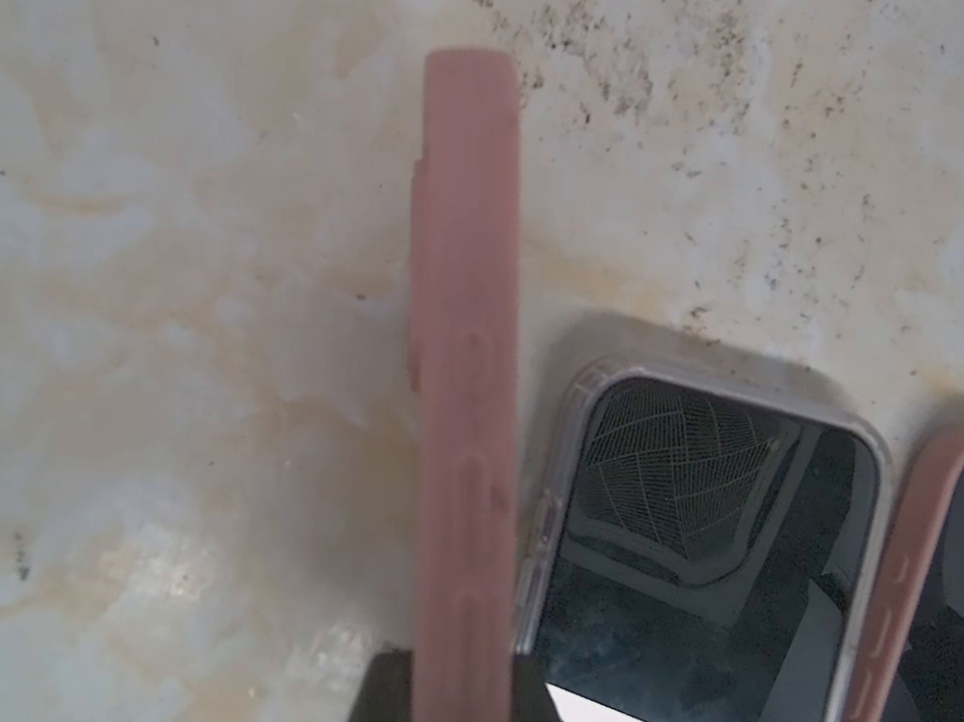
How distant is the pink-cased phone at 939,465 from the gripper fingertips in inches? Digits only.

5.1

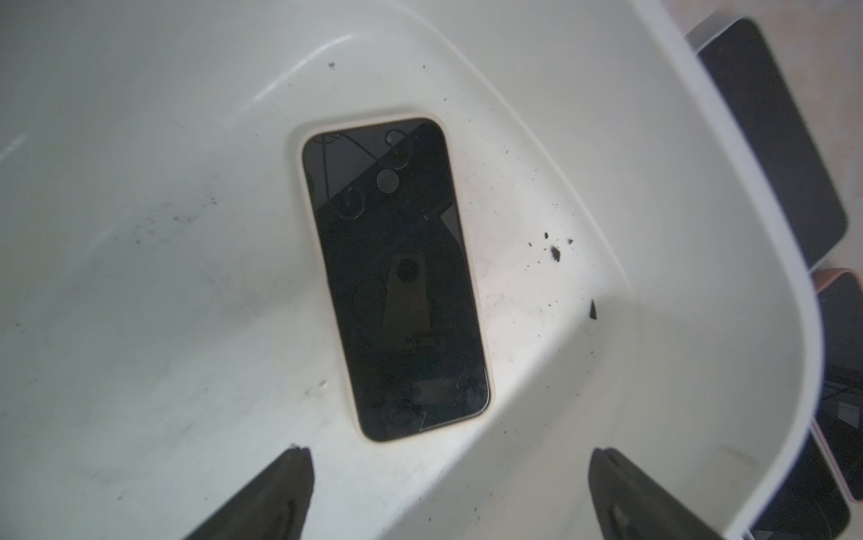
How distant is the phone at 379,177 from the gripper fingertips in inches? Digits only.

4.5

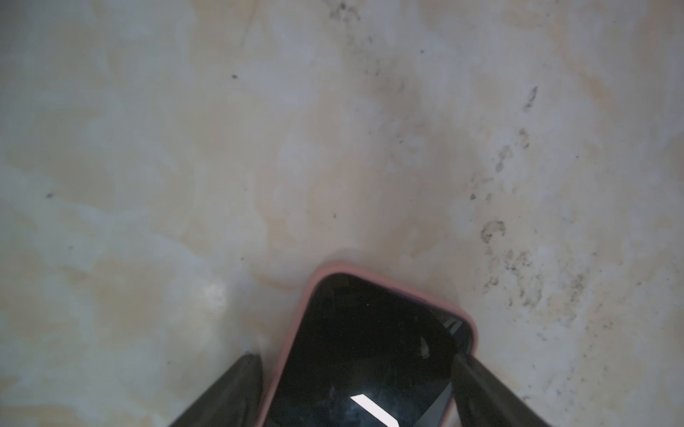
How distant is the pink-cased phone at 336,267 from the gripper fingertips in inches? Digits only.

1.4

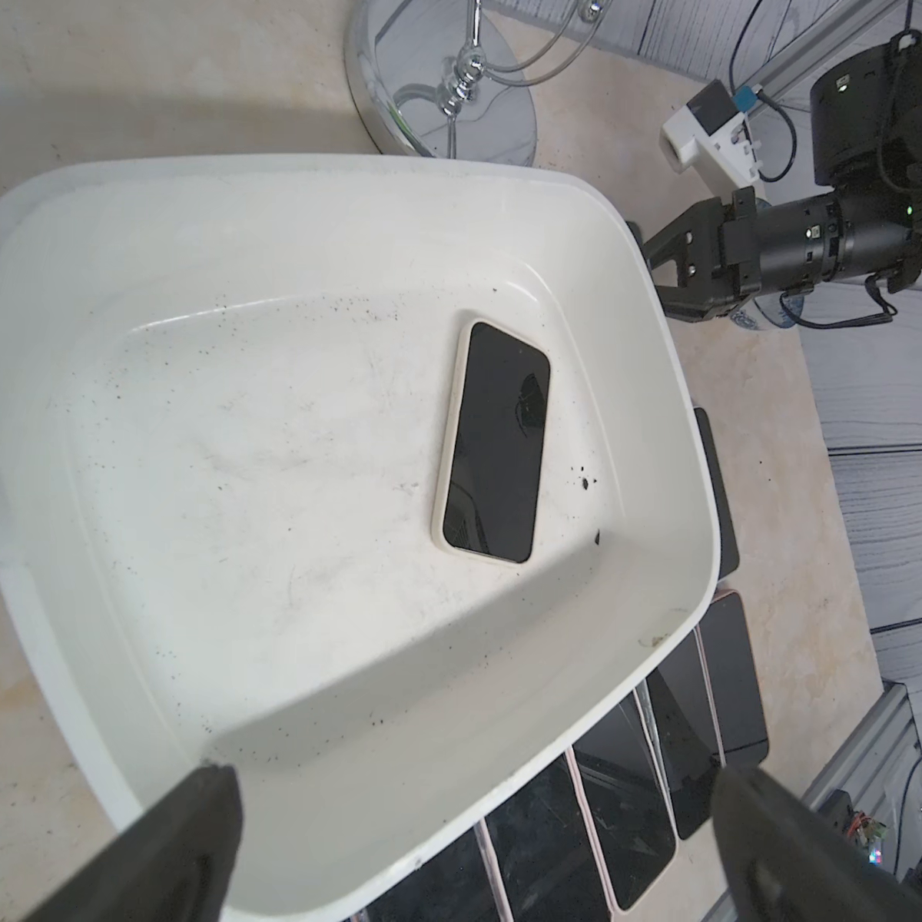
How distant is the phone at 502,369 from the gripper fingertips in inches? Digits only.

11.1

